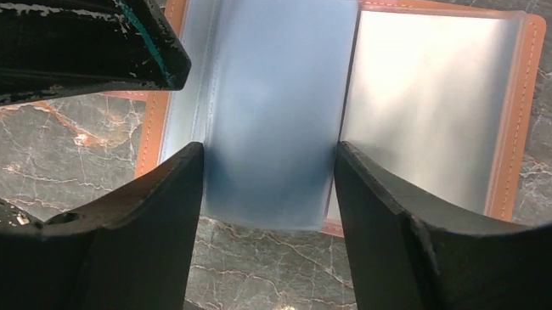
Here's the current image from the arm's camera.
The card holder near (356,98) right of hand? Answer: yes
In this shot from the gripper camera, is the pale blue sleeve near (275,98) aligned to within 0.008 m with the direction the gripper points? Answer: no
